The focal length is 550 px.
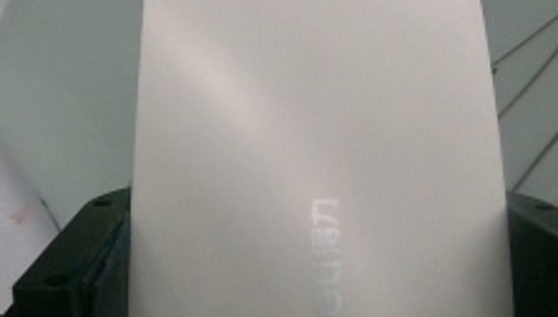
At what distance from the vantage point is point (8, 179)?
23.3cm

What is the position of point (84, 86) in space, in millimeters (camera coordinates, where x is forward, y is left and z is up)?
(225, 79, 29)

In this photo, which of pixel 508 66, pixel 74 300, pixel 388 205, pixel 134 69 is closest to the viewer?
pixel 74 300

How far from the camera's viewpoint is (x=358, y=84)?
0.312 ft

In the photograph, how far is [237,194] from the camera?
0.089 metres

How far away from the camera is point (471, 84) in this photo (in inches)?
3.79

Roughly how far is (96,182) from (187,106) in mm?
142

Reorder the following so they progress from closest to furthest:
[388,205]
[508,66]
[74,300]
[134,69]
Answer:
[74,300], [388,205], [508,66], [134,69]

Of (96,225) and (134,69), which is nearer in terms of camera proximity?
(96,225)

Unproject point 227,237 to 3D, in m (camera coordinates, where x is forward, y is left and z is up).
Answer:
(0.087, 0.008, -0.013)

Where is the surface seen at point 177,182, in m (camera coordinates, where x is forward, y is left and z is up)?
(0.090, 0.017, -0.004)

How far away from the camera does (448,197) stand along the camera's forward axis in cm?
9.1

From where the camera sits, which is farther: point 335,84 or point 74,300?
point 335,84

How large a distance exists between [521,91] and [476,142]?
0.260 feet

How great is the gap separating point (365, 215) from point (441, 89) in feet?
0.085

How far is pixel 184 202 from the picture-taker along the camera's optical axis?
89 millimetres

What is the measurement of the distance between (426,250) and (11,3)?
8.97 inches

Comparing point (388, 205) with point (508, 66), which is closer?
point (388, 205)

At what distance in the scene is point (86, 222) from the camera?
0.289 feet

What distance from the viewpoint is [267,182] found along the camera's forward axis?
0.090 meters

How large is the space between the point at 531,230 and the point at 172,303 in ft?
0.192

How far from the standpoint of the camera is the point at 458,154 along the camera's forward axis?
0.304 feet

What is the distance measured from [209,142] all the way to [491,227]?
49mm
